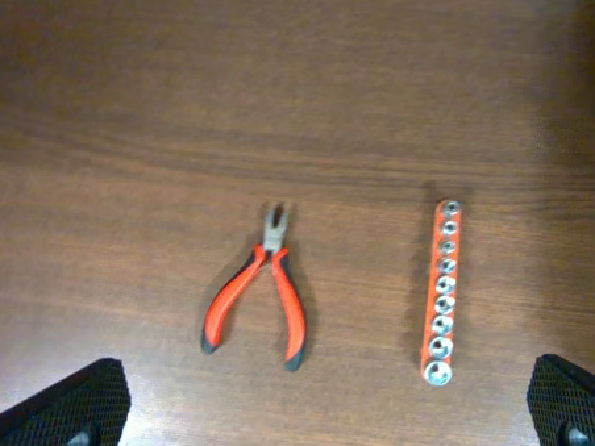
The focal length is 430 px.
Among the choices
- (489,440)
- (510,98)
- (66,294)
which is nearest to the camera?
(489,440)

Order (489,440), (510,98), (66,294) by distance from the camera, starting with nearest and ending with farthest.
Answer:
(489,440) < (510,98) < (66,294)

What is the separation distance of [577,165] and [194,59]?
0.945 feet

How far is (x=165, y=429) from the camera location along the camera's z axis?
0.995ft

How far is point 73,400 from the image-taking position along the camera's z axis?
0.079m

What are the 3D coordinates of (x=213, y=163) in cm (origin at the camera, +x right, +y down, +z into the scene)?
(-6.0, -4.3, 31.8)

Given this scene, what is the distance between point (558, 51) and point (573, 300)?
17.7 cm

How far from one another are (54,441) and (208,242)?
24.0 cm

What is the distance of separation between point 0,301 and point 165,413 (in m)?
0.149

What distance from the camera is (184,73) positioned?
1.080ft

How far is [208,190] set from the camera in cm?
31.7

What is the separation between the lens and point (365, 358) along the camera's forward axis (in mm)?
289

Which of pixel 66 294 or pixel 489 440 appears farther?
pixel 66 294

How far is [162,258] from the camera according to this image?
0.316 m

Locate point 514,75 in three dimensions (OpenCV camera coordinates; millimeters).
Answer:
(155, -106, 295)

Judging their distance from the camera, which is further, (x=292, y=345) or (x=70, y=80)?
(x=70, y=80)

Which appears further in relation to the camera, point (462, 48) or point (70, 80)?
point (70, 80)

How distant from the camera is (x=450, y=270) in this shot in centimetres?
27.2

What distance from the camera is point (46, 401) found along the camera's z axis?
75mm

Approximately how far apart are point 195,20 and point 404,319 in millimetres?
271

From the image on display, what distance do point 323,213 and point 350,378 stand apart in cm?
11.5

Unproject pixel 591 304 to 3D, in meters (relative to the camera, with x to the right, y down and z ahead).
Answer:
(0.199, 0.055, 0.272)

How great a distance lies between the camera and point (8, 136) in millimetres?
344
